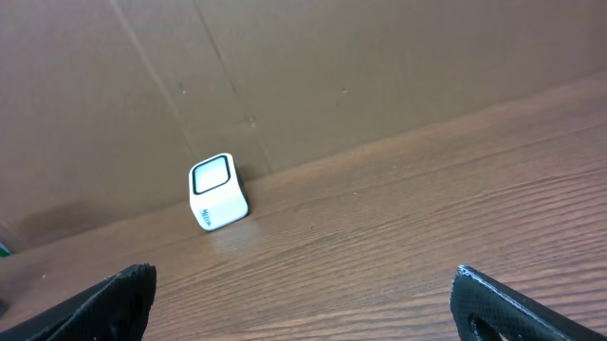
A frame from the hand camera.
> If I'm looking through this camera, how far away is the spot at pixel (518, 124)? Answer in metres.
0.476 metres
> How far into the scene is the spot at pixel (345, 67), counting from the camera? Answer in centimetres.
55.6 centimetres
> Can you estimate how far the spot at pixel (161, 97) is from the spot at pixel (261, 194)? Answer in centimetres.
28.1 centimetres
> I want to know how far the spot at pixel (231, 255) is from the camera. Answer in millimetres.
451 millimetres
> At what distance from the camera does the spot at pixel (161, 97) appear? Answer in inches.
24.2 inches
